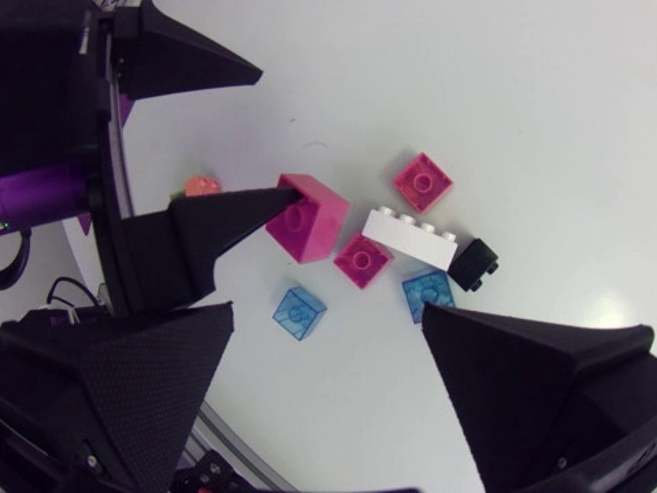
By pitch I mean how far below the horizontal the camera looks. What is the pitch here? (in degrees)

Approximately 66°.

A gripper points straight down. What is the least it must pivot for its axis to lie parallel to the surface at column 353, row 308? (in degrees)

Approximately 90°.

